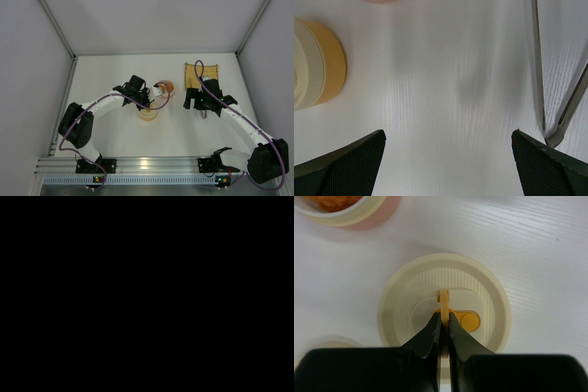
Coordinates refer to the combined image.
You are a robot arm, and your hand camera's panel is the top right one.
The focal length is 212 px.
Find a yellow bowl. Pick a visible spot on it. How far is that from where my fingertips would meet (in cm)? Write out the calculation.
Where the fingertips would meet: pixel (447, 132), depth: about 14.9 cm
Yellow bowl: pixel (331, 64), depth: about 26.2 cm
Forward = object depth - fingertip depth = 26.2 - 14.9 = 11.3 cm
Right of the fingertips: about -14.8 cm
Down from the fingertips: about -6.9 cm
Total distance = sqrt(forward^2 + right^2 + down^2) = sqrt(11.3^2 + (-14.8)^2 + (-6.9)^2) = 19.9 cm
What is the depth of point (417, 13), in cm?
24.5
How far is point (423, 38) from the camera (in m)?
0.250
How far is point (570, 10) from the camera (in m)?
0.203
